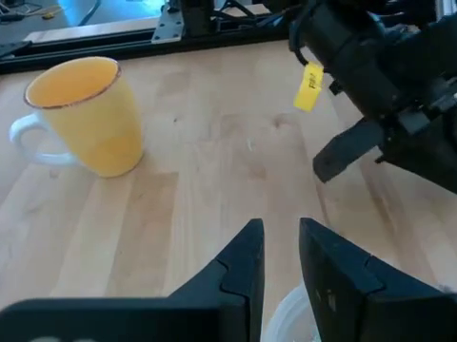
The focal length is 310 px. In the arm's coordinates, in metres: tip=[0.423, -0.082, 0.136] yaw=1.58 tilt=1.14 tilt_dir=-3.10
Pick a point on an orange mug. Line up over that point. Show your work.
Orange mug: pixel (91, 134)
Where the gripper would land: (279, 320)
Gap right in the image ≈ -0.161 m
Gap up in the image ≈ 0.159 m
Image right, in the arm's axes = (cos(yaw), sin(yaw)) = (cos(1.58), sin(1.58)) = (-0.009, 1.000)
Image up, in the arm's axes = (-sin(yaw), cos(yaw)) = (-1.000, -0.009)
Move = gap right × image right + gap up × image up = -0.161 × (-0.009, 1.000) + 0.159 × (-1.000, -0.009) = (-0.158, -0.162) m
New position = tip + move = (0.423, -0.082) + (-0.158, -0.162) = (0.265, -0.244) m
Length of the move = √((-0.158)² + (-0.162)²) = 0.226 m
Lined up before the move (within 0.02 m)? 0.226 ≥ 0.02, so no
